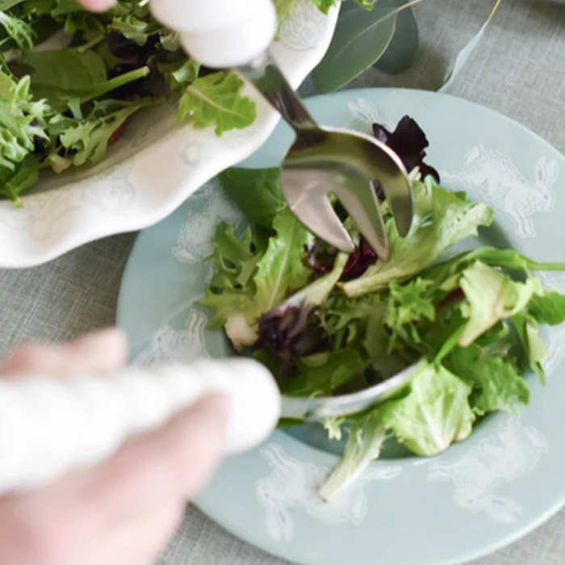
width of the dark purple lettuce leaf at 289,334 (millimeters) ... 36
